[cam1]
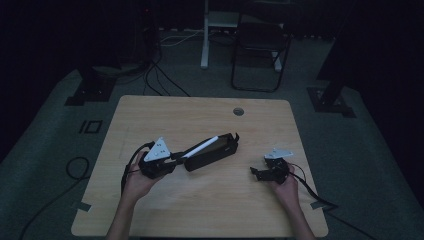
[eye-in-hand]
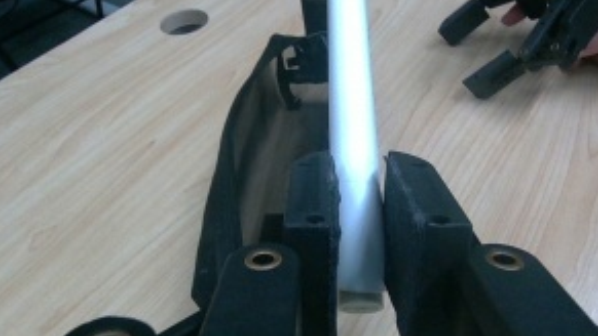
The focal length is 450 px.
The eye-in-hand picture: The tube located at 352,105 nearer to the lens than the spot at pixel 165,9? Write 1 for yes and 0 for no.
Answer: 1
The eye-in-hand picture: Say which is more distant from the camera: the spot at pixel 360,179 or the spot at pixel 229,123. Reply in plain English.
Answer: Of the spot at pixel 360,179 and the spot at pixel 229,123, the one farther from the camera is the spot at pixel 229,123.
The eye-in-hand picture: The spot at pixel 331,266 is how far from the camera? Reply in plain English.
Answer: From the look of it, the spot at pixel 331,266 is 3.1 inches from the camera.
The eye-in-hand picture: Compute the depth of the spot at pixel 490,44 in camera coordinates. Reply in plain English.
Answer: The spot at pixel 490,44 lies at roughly 15.5 inches from the camera.
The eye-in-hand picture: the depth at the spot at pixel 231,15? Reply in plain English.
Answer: The spot at pixel 231,15 appears at a camera distance of 18.3 inches.
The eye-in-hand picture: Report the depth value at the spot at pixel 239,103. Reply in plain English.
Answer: The spot at pixel 239,103 appears at a camera distance of 10.1 inches.
